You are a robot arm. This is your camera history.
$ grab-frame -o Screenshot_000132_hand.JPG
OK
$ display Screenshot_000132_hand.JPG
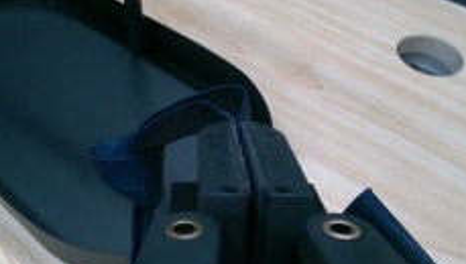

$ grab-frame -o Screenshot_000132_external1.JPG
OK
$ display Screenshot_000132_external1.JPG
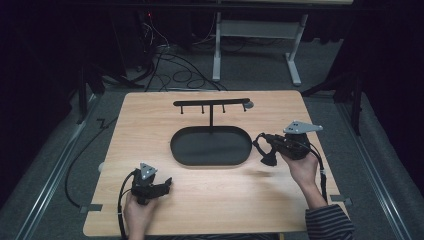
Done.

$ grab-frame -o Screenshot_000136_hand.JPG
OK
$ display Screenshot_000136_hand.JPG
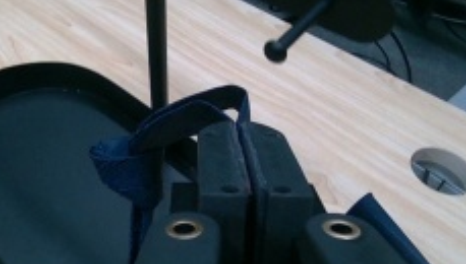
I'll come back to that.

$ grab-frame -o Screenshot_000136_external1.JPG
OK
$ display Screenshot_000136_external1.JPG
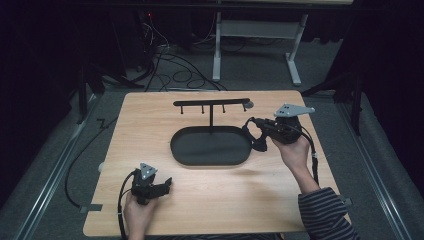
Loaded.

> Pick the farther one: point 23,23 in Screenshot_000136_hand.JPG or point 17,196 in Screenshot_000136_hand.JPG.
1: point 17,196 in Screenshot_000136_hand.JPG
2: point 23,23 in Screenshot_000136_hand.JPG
2
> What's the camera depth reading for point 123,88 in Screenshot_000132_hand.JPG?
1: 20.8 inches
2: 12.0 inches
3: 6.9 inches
2
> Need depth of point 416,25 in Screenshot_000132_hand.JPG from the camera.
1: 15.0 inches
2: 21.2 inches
1
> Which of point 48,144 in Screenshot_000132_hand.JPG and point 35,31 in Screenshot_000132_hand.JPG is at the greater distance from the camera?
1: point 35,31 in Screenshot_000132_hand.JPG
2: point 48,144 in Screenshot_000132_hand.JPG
1
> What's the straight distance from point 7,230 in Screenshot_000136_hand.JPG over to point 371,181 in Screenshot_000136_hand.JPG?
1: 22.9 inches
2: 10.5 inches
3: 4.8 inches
2
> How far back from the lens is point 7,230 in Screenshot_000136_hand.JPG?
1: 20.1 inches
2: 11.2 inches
2
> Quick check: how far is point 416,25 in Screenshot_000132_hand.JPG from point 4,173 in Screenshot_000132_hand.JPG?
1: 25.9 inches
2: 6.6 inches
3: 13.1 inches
3
